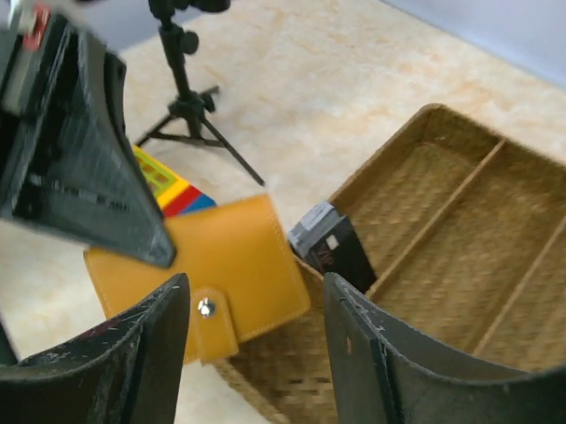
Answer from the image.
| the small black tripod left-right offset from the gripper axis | Left: 7.6 cm. |
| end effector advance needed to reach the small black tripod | 31.1 cm. |
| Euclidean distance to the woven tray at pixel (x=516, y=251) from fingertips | 35.6 cm. |
